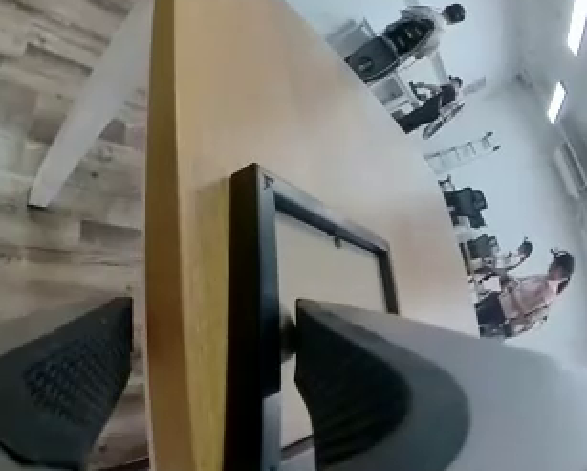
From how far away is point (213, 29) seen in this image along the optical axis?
0.146 metres

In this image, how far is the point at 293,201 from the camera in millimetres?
123

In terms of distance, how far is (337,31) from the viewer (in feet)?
11.331

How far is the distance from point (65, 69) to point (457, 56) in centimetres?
569.0

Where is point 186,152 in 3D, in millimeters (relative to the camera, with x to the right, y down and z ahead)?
(-42, -33, 107)

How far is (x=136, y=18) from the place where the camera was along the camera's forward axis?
22.6cm

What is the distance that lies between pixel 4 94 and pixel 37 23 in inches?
13.89

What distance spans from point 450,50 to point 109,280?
18.272 feet

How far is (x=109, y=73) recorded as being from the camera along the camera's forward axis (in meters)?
0.275

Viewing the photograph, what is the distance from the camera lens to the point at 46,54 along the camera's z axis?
588 millimetres

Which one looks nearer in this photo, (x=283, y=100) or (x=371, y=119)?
(x=283, y=100)

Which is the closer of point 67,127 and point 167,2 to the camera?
point 167,2

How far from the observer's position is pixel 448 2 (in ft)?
10.310

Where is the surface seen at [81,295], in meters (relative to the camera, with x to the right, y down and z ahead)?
(-0.530, 0.188, 0.633)

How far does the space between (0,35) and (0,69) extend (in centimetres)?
15.0

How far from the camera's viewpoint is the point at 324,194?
210 mm

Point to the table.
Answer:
(190, 146)

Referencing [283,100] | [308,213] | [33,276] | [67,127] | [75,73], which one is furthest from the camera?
[75,73]
